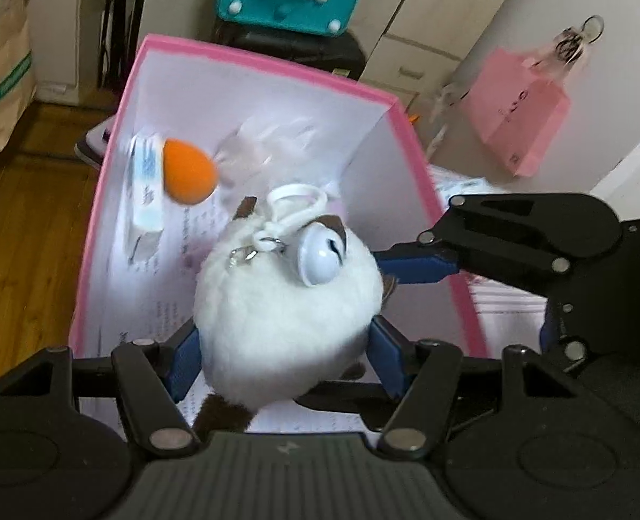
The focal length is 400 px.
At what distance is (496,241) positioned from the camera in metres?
0.159

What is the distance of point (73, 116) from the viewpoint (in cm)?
102.5

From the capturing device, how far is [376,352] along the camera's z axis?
135 mm

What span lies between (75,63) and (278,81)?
1038 mm

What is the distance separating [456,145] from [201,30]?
2.814ft

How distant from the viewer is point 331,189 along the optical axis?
366 mm

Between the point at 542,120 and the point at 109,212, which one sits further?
the point at 542,120

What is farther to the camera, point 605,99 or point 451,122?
point 451,122

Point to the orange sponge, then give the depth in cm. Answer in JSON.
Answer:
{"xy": [187, 171], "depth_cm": 27.0}

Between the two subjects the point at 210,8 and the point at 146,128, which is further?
the point at 210,8

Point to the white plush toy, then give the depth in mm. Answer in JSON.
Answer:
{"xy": [281, 323], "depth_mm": 132}

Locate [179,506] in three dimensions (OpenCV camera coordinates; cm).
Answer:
(-1.7, 3.3, 4.3)

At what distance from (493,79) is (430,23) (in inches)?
10.10

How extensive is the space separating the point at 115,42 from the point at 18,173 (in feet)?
1.601

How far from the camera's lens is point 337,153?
1.132ft

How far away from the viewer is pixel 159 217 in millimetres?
234

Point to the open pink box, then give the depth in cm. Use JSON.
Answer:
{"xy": [409, 141], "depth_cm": 28.4}

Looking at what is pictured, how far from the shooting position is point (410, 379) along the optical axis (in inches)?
4.17

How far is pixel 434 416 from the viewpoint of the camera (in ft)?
0.235

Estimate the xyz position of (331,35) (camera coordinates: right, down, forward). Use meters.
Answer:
(0.034, -0.502, 0.800)
